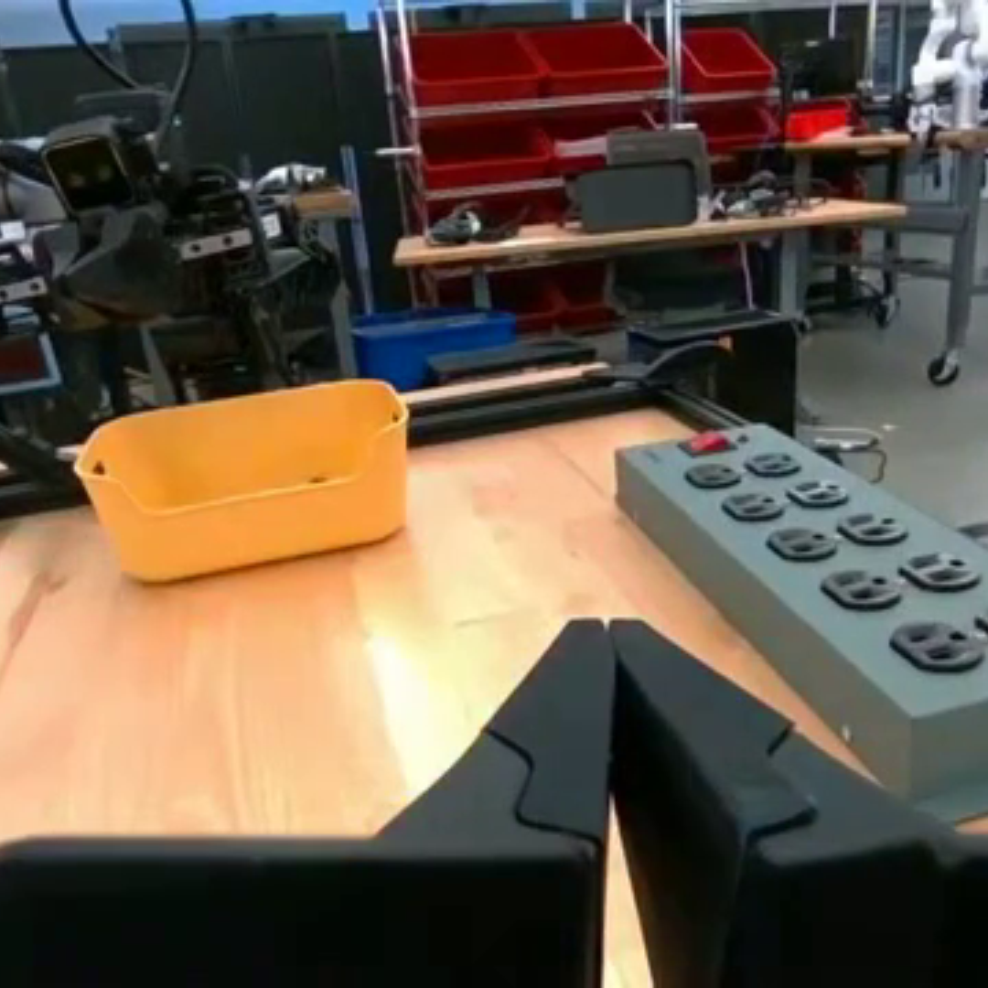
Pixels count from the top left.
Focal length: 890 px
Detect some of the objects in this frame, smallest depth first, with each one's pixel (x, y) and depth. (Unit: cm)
- blue plastic bin: [396, 349], 246.9 cm
- wooden workbench: [550, 240], 292.4 cm
- red plastic bin: [533, 300], 325.2 cm
- red plastic bin: [583, 289], 326.8 cm
- red plastic bin: [467, 67], 335.2 cm
- red plastic bin: [459, 155], 337.6 cm
- red plastic bin: [594, 59], 345.5 cm
- red plastic bin: [588, 124], 348.3 cm
- red plastic bin: [720, 59], 362.7 cm
- red plastic bin: [728, 130], 364.1 cm
- red plastic bin: [819, 116], 376.5 cm

